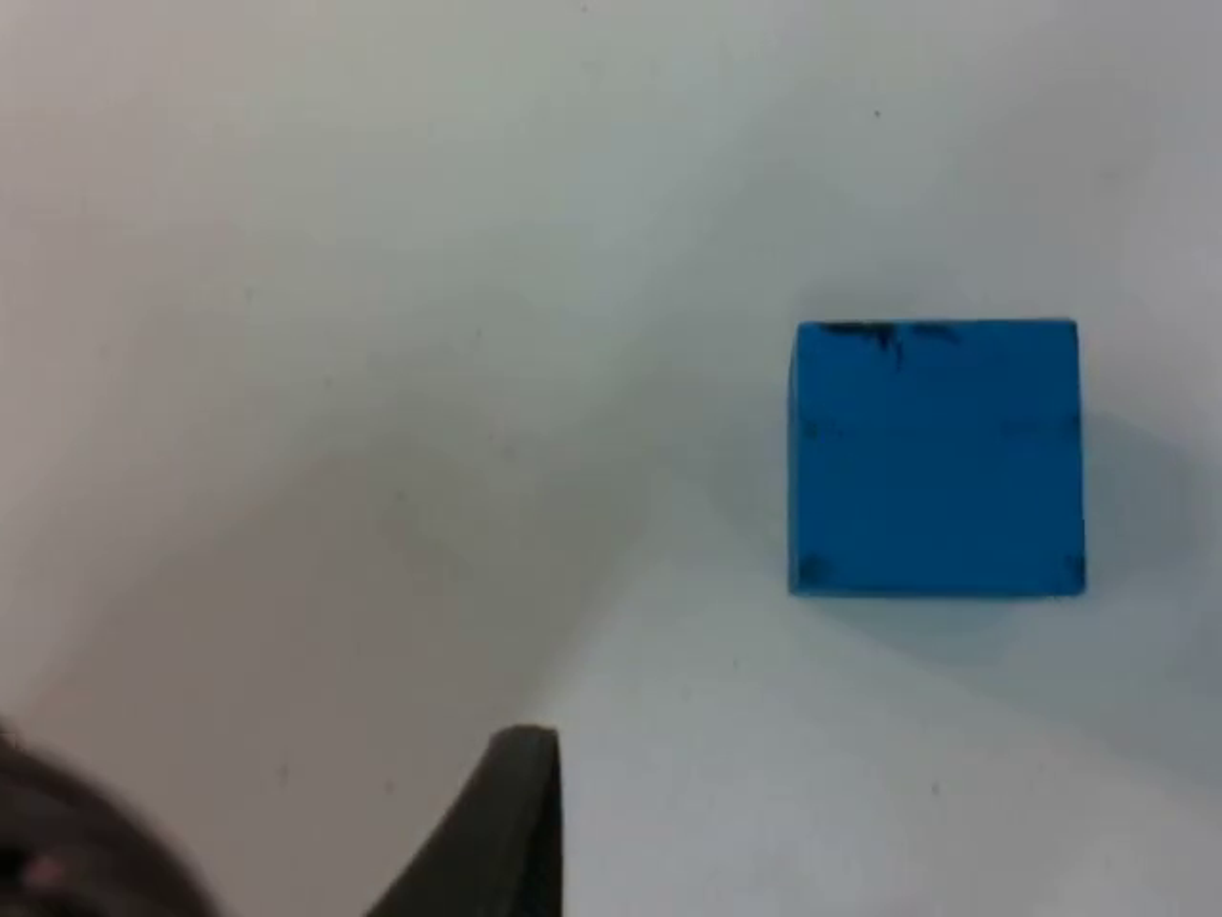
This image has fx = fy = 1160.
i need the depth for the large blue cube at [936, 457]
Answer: Approx. 20.8 centimetres
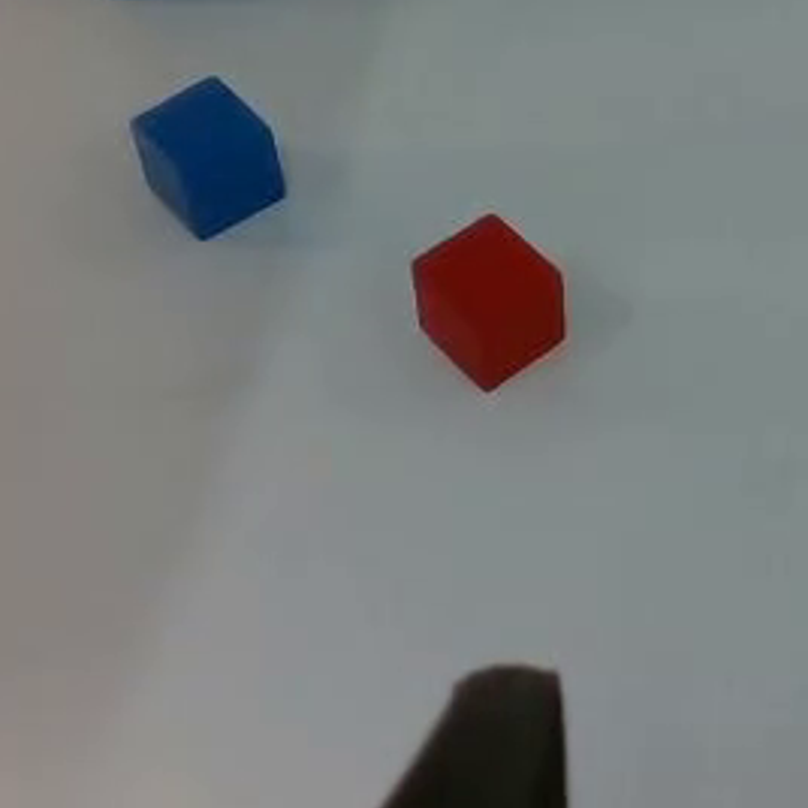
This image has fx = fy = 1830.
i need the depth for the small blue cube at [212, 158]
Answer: Approx. 51.1 centimetres
